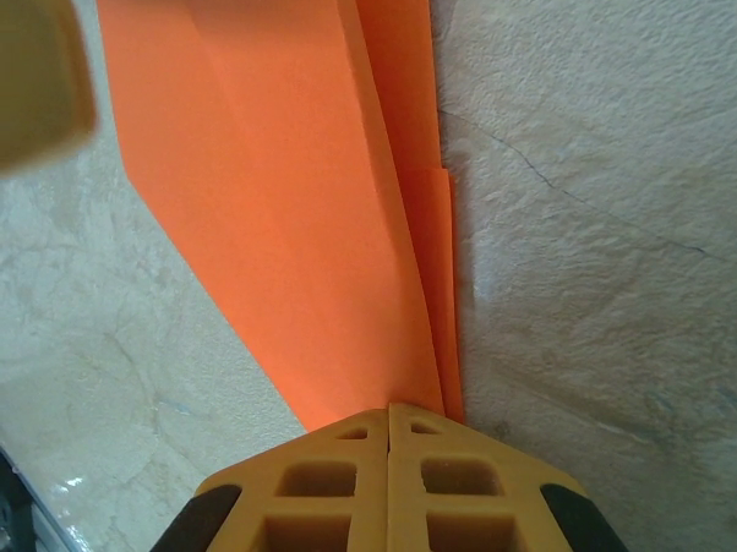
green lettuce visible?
No.
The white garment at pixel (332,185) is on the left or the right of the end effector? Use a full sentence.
The camera can't see the white garment from here.
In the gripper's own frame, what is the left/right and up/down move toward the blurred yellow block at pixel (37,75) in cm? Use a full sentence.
In the plane perpendicular to the gripper's axis, the tool must move to align with the blurred yellow block at pixel (37,75) by 3.0 cm left and 6.8 cm up.
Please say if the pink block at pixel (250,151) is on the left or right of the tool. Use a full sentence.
I don't see any pink block in this image.
